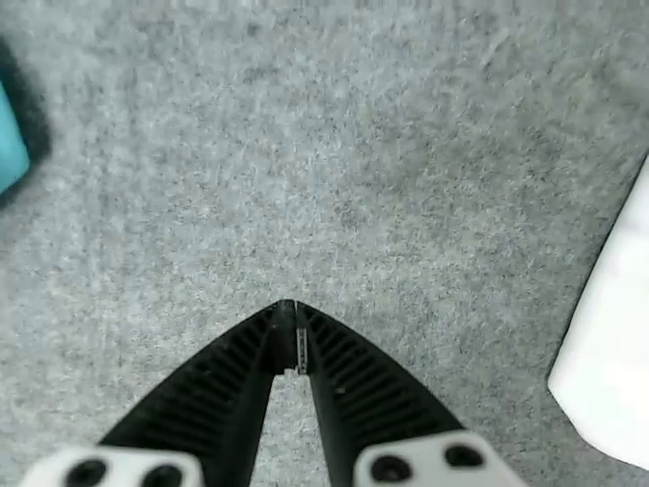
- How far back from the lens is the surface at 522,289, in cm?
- Approximately 18.4 centimetres.
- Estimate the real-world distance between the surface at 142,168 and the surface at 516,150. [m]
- Estimated: 0.135 metres.
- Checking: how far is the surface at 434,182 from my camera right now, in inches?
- The camera is 6.7 inches from the surface at 434,182.
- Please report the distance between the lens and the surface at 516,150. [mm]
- The surface at 516,150 sits about 166 millimetres away.
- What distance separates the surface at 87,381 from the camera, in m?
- It's about 0.196 metres away.
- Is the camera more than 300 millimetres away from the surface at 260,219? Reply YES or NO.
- NO
